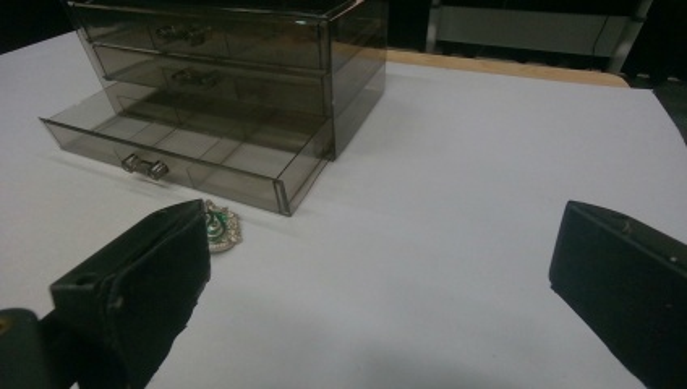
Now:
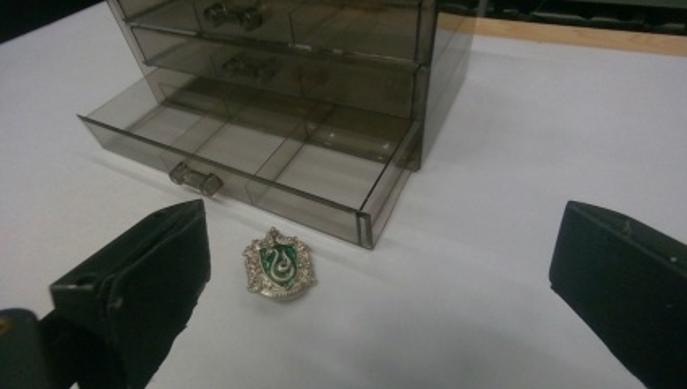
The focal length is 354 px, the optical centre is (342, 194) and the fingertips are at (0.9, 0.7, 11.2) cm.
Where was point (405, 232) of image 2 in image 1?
[320, 204]
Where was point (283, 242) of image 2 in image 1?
[215, 210]
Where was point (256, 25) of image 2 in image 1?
[199, 42]
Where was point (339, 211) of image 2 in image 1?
[263, 185]
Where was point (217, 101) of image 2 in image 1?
[170, 109]
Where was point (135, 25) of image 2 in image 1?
[97, 44]
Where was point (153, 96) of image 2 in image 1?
[111, 107]
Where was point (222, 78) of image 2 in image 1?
[173, 87]
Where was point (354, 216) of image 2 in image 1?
[271, 184]
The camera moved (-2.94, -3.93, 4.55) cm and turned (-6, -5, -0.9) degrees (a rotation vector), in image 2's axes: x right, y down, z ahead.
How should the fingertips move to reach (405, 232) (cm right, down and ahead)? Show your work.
Same point in image 1: (320, 204)
Lens distortion: small
Without the rotation = (320, 204) rotated by (6, 5, 0.9) degrees = (351, 167)
Disparity in y = 167 - 232 = -65 px
Pixels from centre = 167 - 194 = -27 px
Depth = (focal length * move down - pixels from centre * move ahead) / disparity = (354 * (-3.93) - (-27) * 4.55) / (-65) = (-1391.22 - (-122.85)) / (-65) = -1268.37 / (-65) = 19.5 cm
Right of the camera = (x - centre x) * depth / focal length = (405 - 342) * 19.5 / 354 = 3.5 cm
Down from the camera = (y - centre y) * depth / focal length = (232 - 194) * 19.5 / 354 = 2.1 cm
Offset = (right, down, depth) - fingertips = (3.5, 2.1, 19.5) - (0.9, 0.7, 11.2) = (2.6, 1.4, 8.3) cm
If I closed now, would that point be between the fingertips? no
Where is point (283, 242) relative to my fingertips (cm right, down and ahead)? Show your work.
Same point in image 1: (215, 210)
Lens distortion: small
Without the rotation = (215, 210) rotated by (6, 5, 0.9) degrees = (249, 171)
Disparity in y = 171 - 242 = -71 px
Pixels from centre = 171 - 194 = -23 px
Depth = (focal length * move down - pixels from centre * move ahead) / disparity = (354 * (-3.93) - (-23) * 4.55) / (-71) = (-1391.22 - (-104.65)) / (-71) = -1286.57 / (-71) = 18.1 cm
Right of the camera = (x - centre x) * depth / focal length = (283 - 342) * 18.1 / 354 = -3.0 cm
Down from the camera = (y - centre y) * depth / focal length = (242 - 194) * 18.1 / 354 = 2.5 cm
Offset = (right, down, depth) - fingertips = (-3.0, 2.5, 18.1) - (0.9, 0.7, 11.2) = (-3.9, 1.8, 6.9) cm
If I closed now, would that point be between the fingertips? no
